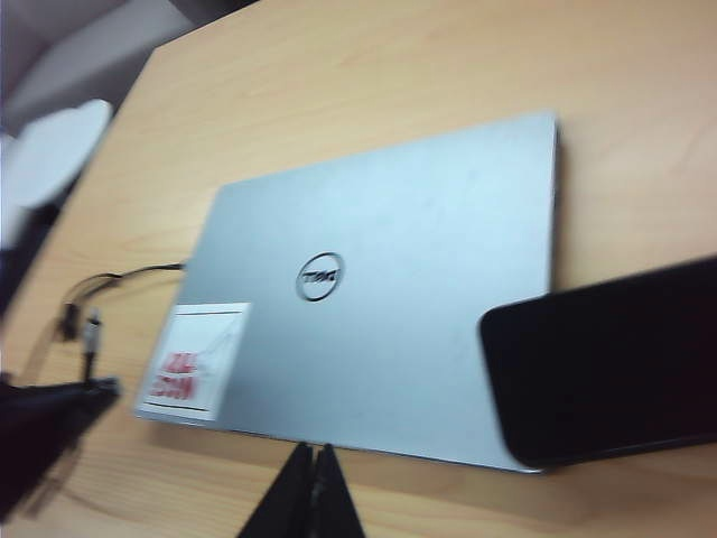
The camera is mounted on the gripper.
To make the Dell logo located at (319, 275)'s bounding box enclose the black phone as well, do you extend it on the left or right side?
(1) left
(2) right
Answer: (2)
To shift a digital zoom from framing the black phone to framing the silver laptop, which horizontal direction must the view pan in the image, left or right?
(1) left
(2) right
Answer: (1)
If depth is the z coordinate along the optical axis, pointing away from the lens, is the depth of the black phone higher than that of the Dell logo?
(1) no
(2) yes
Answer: (1)
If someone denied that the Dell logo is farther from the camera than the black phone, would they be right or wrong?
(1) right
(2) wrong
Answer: (2)
